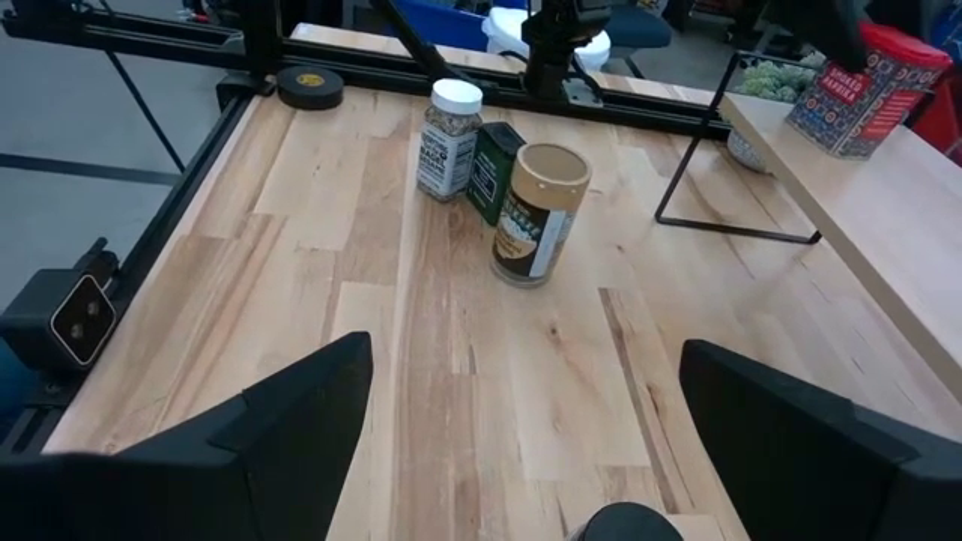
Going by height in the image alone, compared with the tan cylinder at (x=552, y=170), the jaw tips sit lower.
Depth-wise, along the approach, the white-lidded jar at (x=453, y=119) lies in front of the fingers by 13.9 inches.
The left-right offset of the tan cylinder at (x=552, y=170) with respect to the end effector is 1.7 inches to the right.
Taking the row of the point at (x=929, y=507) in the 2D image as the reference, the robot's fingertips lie above it.
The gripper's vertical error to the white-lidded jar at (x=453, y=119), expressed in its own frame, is 1.2 inches up.
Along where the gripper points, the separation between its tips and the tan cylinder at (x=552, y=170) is 10.9 inches.
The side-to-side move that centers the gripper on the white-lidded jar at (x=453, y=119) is 1.5 inches to the left.
